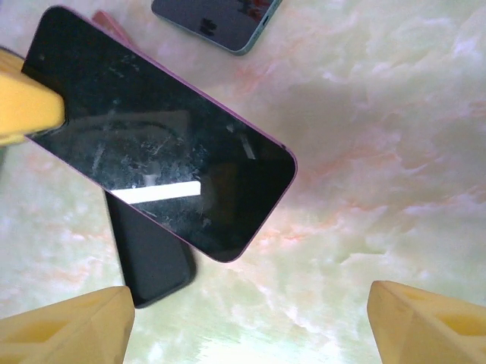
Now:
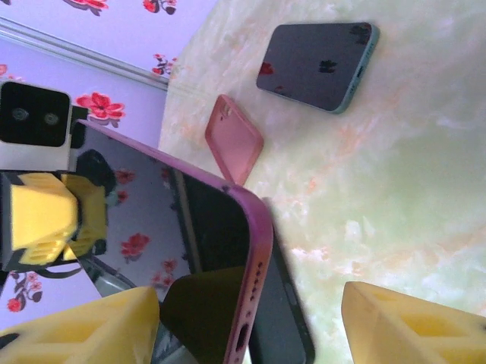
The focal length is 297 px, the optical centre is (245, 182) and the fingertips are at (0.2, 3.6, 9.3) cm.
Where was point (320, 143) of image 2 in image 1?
[218, 80]
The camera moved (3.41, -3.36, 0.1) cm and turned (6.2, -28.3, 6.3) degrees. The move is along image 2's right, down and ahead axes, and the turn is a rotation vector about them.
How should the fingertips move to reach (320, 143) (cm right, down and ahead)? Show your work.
In image 1: (218, 80)
Lens distortion: small
With the camera's turn undone = (218, 80) rotated by (-6.2, 28.3, -6.3) degrees = (360, 105)
Parallax in x = 360 - 320 = 40 px
Pixels from centre = 360 - 245 = 115 px
Depth = (focal length · move right - pixels from centre · move ahead) / parallax = (297 · 3.41 - 115 · 0.1) / 40 = (1012.77 - 11.5) / 40 = 1001.27 / 40 = 25.0 cm
Right of the camera = (x - centre x) · depth / focal length = (320 - 245) · 25.0 / 297 = 6.3 cm
Down from the camera = (y - centre y) · depth / focal length = (143 - 182) · 25.0 / 297 = -3.3 cm
From the fingertips = (right, down, depth) - fingertips = (6.3, -3.3, 25.0) - (0.2, 3.6, 9.3) = (6.1, -6.9, 15.7) cm
Between the fingers? no
